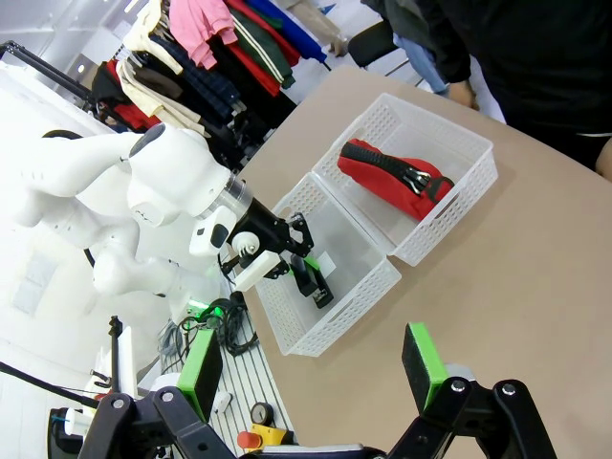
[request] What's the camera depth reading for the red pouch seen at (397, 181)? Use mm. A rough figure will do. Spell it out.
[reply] five hundred sixteen millimetres
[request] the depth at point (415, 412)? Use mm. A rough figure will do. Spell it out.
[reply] three hundred ninety-three millimetres
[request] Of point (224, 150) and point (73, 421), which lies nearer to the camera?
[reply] point (73, 421)
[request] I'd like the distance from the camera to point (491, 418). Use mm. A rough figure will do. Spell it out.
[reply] eighty-three millimetres
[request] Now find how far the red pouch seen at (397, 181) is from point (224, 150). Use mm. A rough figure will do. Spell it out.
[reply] two thousand five hundred thirty-two millimetres
